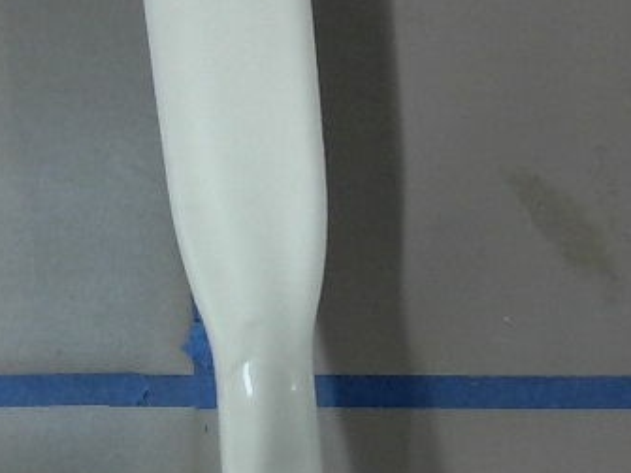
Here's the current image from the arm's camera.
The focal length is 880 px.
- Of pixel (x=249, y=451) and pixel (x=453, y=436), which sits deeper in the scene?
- pixel (x=453, y=436)
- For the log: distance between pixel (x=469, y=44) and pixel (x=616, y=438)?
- It's about 4.6 inches.
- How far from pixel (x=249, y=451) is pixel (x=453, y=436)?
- About 3.1 inches.
